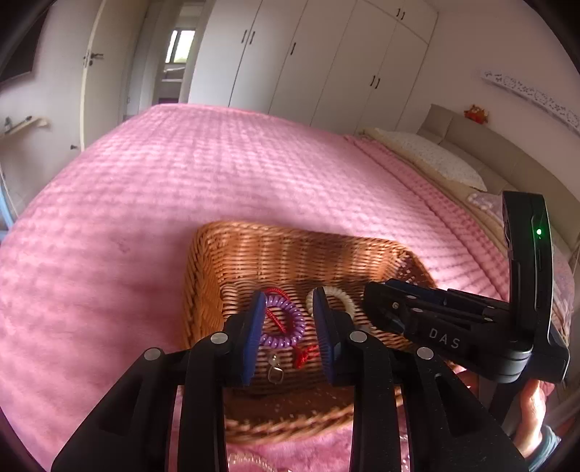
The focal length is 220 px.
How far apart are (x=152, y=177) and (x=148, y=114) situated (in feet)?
2.03

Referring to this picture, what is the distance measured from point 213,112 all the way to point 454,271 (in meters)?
1.09

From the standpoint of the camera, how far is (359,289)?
28.0cm

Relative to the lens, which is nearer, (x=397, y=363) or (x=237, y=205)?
(x=397, y=363)

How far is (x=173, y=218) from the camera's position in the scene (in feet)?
0.91

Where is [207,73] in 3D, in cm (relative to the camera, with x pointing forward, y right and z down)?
(132.5, -66.0, -132.6)

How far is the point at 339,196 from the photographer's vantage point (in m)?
0.49

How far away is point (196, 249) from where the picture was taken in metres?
0.18

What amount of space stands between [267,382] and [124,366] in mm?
124

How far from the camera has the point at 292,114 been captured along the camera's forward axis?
1.77 meters

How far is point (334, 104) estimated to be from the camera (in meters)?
1.78

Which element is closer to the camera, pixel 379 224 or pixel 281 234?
pixel 281 234

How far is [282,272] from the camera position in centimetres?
25.2

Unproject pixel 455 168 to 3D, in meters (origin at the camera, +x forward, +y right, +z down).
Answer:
(0.883, 0.860, -0.373)

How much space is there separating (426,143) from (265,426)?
4.873ft

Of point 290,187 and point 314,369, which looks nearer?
point 314,369

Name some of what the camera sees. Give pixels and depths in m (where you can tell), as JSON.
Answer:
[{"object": "pink quilted bedspread", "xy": [218, 174], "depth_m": 0.405}, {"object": "cream spiral bracelet", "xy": [344, 294]}, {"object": "wicker basket", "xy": [232, 261], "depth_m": 0.229}, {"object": "purple spiral bracelet", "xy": [286, 327]}]

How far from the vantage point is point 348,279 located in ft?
0.93
